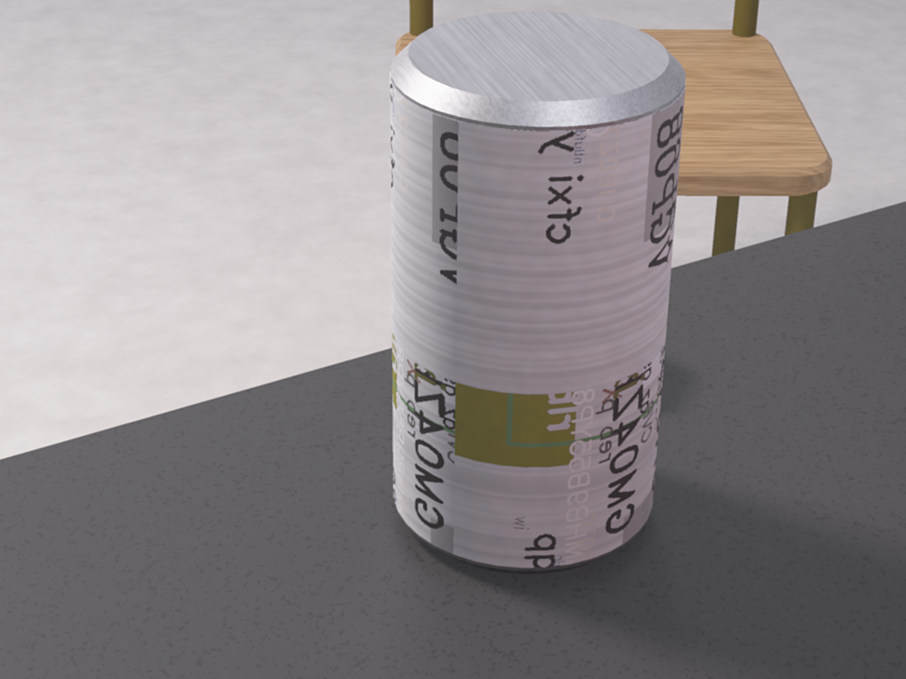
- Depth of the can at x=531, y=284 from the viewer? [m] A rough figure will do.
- 0.38 m
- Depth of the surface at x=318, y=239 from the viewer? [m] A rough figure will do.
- 2.61 m
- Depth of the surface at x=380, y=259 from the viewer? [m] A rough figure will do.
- 2.56 m
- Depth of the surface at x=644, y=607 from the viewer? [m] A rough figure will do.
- 0.41 m
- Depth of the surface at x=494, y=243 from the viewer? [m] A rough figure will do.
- 0.38 m
